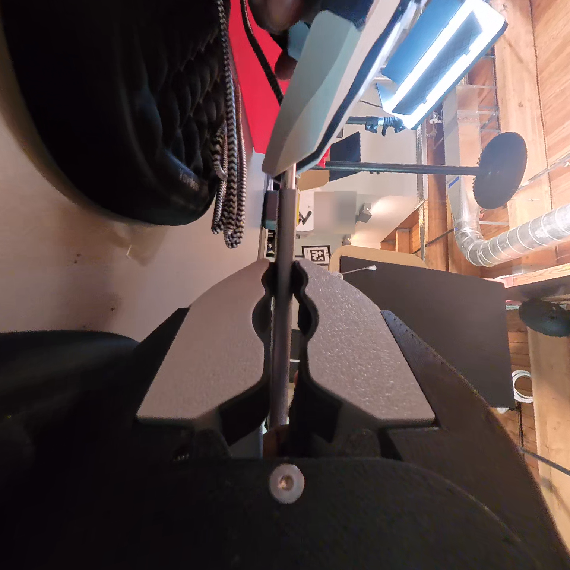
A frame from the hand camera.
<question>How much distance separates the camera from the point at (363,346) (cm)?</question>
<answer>8.2 cm</answer>
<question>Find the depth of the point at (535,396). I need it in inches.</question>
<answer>112.1 in</answer>
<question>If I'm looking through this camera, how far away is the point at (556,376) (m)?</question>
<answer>2.828 m</answer>
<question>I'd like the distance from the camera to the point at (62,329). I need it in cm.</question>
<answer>8.3 cm</answer>
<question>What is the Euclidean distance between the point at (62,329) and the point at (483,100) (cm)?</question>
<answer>503.7 cm</answer>
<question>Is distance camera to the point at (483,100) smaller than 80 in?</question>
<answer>no</answer>
